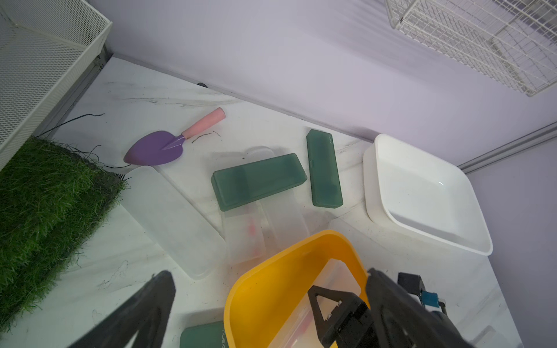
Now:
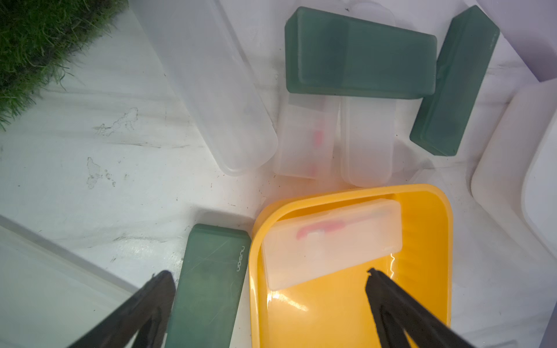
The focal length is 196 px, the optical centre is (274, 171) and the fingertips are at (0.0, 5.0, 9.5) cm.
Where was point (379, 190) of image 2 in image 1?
[295, 246]
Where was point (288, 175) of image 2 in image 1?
[240, 262]
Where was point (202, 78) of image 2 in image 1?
[168, 224]
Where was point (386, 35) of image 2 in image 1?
[266, 164]
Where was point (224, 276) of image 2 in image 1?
out of view
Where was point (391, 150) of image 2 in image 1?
[302, 218]
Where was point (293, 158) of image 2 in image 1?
[239, 249]
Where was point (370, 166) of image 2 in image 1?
[293, 233]
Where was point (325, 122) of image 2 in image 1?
[253, 219]
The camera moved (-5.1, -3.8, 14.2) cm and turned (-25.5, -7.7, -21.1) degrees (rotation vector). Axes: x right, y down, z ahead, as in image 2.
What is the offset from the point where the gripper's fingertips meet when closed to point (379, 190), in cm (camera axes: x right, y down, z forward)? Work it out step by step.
In image 1: (295, 246)
Lens distortion: small
Corrected for the turn = (295, 246) rotated by (25.5, 7.7, 21.1) degrees = (308, 165)
Disparity in x = 308 - 379 = -71 px
Pixels from centre = 308 - 274 = 34 px
Depth = (focal length × move right - pixels from centre × move ahead) / disparity = (196 × (-5.1) - 34 × 14.2) / (-71) = (-999.6 - 482.8) / (-71) = -1482.4 / (-71) = 20.9 cm
Right of the camera = (x - centre x) × depth / focal length = (379 - 274) × 20.9 / 196 = 11.2 cm
Down from the camera = (y - centre y) × depth / focal length = (190 - 171) × 20.9 / 196 = 2.0 cm
Offset = (right, down, depth) - fingertips = (11.2, 2.0, 20.9) - (0.0, 5.0, 9.5) = (11.2, -3.0, 11.4) cm
Between the fingers? no
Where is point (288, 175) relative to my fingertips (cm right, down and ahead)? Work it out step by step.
In image 1: (240, 262)
Lens distortion: small
Corrected for the turn = (240, 262) rotated by (25.5, 7.7, 21.1) degrees = (256, 158)
Disparity in x = 256 - 288 = -32 px
Pixels from centre = 256 - 274 = -18 px
Depth = (focal length × move right - pixels from centre × move ahead) / disparity = (196 × (-5.1) - (-18) × 14.2) / (-32) = (-999.6 - (-255.6)) / (-32) = -744 / (-32) = 23.2 cm
Right of the camera = (x - centre x) × depth / focal length = (288 - 274) × 23.2 / 196 = 1.7 cm
Down from the camera = (y - centre y) × depth / focal length = (175 - 171) × 23.2 / 196 = 0.5 cm
Offset = (right, down, depth) - fingertips = (1.7, 0.5, 23.2) - (0.0, 5.0, 9.5) = (1.7, -4.5, 13.7) cm
Between the fingers? no
